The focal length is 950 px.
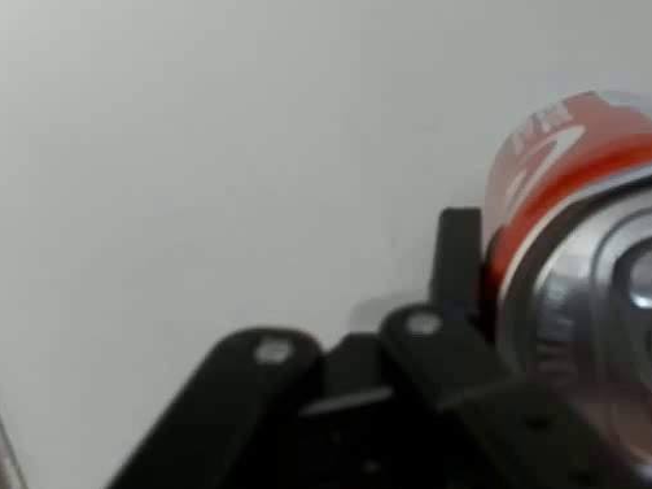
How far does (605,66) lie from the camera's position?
247mm

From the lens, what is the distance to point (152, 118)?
0.27m

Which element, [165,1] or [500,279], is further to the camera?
[165,1]

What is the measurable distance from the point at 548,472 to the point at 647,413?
55 mm

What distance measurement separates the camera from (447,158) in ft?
0.86

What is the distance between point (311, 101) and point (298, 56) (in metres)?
0.01

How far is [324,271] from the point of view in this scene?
0.901 ft

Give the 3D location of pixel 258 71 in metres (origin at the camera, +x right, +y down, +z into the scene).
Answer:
(-0.018, -0.048, 0.265)

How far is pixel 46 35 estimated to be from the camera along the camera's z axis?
0.899 ft

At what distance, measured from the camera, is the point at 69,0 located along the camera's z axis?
0.27 m

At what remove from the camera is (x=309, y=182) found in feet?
0.88

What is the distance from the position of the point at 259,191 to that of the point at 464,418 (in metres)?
0.18

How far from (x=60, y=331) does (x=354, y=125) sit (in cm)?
10.5

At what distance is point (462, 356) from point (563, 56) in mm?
155

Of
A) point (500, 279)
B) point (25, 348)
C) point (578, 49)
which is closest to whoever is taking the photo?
point (500, 279)

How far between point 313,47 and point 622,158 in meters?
0.14

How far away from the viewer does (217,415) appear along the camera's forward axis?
0.11 meters

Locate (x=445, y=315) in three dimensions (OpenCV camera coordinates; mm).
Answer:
(16, 9, 126)

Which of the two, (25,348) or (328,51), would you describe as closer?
(328,51)

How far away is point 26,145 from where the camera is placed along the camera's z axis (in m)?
0.28

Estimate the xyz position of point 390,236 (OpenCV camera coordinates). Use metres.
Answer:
(0.019, -0.002, 0.269)

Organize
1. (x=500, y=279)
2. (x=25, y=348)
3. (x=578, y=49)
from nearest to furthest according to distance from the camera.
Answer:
(x=500, y=279) < (x=578, y=49) < (x=25, y=348)

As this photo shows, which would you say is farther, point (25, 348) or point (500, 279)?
point (25, 348)
